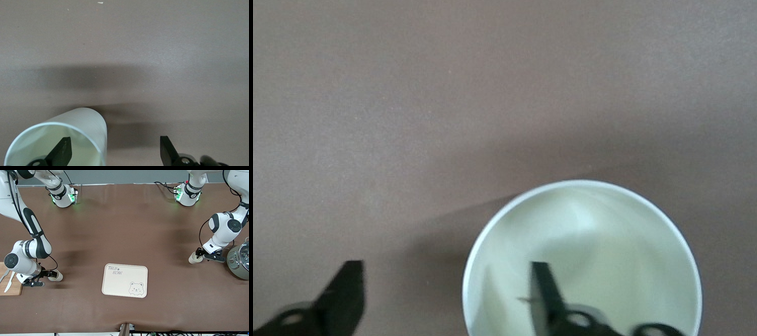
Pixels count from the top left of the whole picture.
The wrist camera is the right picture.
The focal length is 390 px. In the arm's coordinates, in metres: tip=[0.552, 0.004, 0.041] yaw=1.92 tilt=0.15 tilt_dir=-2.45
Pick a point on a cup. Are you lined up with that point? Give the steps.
Cup: pixel (611, 229)
Spot straight below the gripper: (456, 264)
Offset right in the image: about 0.079 m
Offset up in the image: about 0.020 m
Image right, in the arm's axes = (cos(yaw), sin(yaw)) = (cos(1.92), sin(1.92)) = (-0.342, 0.940)
Image up, in the arm's axes = (-sin(yaw), cos(yaw)) = (-0.940, -0.342)
Move = offset right * image right + offset up * image up = 0.079 * (-0.342, 0.940) + 0.020 * (-0.940, -0.342) = (-0.046, 0.067) m
Goal = tip + move = (0.552, 0.004) + (-0.046, 0.067) = (0.506, 0.071) m
Distance to move = sqrt((-0.046)^2 + 0.067^2) = 0.081 m
Lined up (within 0.02 m)? 0.081 >= 0.02, so no
